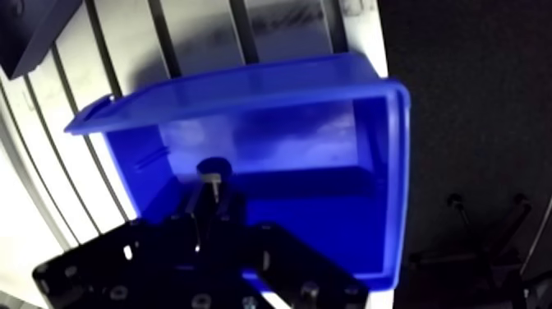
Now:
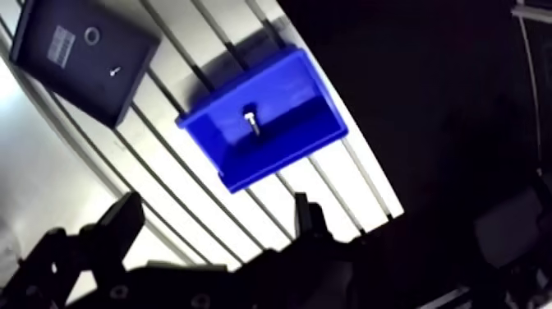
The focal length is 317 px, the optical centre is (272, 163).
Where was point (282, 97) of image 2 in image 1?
[296, 142]
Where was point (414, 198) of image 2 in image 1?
hidden
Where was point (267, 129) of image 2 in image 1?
[245, 183]
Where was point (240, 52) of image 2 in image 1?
[253, 24]
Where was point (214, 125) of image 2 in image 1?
[160, 136]
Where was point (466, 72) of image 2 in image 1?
[497, 156]
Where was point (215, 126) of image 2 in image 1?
[161, 137]
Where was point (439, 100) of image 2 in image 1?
[458, 172]
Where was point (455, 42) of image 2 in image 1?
[502, 120]
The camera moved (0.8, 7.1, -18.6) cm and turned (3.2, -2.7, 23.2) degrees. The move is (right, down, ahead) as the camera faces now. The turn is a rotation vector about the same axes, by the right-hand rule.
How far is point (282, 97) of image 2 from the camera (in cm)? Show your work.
Match in image 1: (296, 142)
Lens distortion: small
Without the rotation = (296, 142) rotated by (-3.2, 2.7, -23.2) degrees = (304, 148)
Shift in y = 148 − 97 = 51 px
Pixels from centre = 148 − 163 = -15 px
Depth = (focal length × move down − pixels from centre × move ahead) / shift = (317 × 7.1 − (-15) × (-18.6)) / 51 = (2250.7 − 279) / 51 = 1971.7 / 51 = 38.7 cm
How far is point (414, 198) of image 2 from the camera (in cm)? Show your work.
Match in image 1: hidden, so can't triangulate
Depth ≈ 150.5 cm
